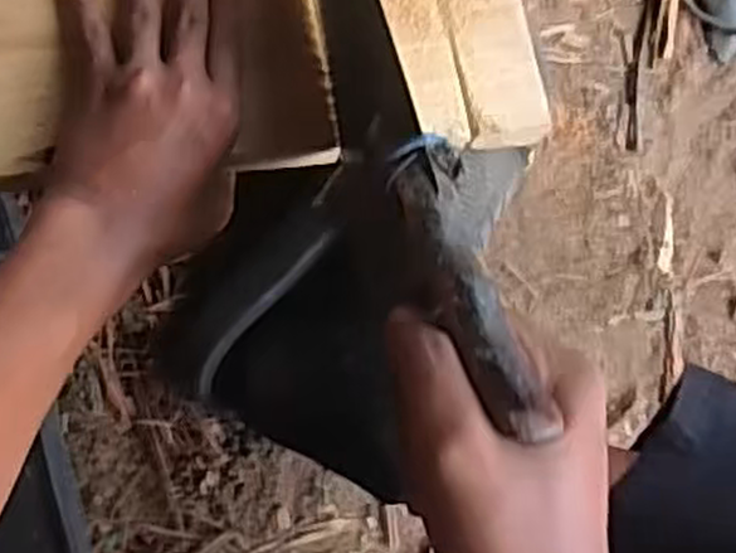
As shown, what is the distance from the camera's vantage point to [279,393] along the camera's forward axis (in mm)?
518

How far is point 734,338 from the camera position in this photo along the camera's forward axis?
0.64 meters

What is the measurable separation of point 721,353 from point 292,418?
0.29 meters

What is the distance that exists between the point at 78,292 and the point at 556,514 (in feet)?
0.58

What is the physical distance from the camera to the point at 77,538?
20.93 inches

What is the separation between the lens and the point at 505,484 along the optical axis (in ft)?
0.96

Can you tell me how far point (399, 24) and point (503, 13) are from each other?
2.00 inches

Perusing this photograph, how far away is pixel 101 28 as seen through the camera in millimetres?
410

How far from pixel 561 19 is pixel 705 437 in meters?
0.27

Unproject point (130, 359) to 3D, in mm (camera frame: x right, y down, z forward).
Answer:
(-139, 49, 539)

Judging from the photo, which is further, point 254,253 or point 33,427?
point 254,253

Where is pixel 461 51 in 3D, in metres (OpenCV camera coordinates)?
(0.042, -0.106, 0.449)

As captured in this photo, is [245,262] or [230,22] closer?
[230,22]

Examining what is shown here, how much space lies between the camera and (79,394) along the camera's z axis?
0.53 meters

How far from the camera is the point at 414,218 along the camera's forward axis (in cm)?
34.3

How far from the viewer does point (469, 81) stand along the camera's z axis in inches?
17.58

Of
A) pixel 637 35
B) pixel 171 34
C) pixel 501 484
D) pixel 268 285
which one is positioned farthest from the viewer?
pixel 637 35

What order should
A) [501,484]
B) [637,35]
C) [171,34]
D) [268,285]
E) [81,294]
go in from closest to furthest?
[501,484]
[81,294]
[171,34]
[268,285]
[637,35]

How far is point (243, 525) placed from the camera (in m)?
0.58

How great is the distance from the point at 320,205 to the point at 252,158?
0.06 meters

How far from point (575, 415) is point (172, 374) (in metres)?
0.30

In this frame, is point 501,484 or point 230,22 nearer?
point 501,484

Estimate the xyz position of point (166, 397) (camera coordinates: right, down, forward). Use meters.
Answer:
(-0.120, 0.072, 0.556)
